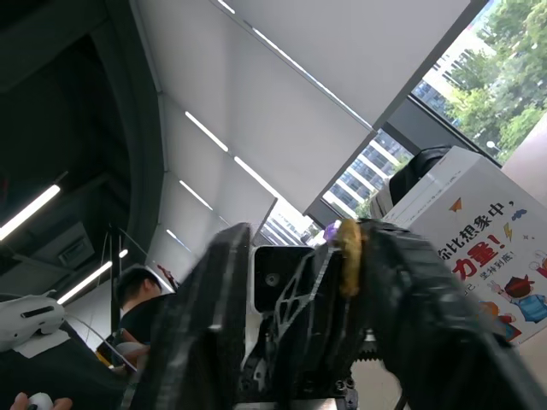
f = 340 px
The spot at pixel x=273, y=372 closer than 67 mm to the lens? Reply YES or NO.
NO
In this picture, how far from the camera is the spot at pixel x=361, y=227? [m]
0.089 m
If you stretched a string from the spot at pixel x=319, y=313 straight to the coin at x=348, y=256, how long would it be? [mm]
18 mm
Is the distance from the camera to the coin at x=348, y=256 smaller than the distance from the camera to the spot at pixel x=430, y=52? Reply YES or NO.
YES
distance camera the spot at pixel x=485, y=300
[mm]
267 mm
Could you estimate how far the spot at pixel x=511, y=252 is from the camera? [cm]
25.1 cm
